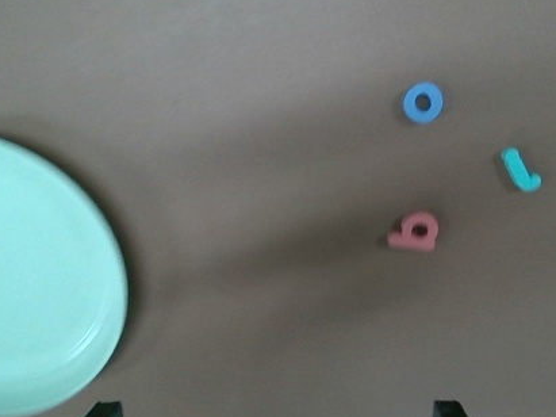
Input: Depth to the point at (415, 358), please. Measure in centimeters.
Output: 38.1 cm.
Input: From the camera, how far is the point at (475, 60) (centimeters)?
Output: 32.4 cm.
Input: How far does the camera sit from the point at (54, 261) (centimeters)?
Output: 36.0 cm.
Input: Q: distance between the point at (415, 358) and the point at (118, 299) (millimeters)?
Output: 215 mm.
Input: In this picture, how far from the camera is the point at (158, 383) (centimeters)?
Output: 39.0 cm.
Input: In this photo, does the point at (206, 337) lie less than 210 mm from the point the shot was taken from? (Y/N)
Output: N.
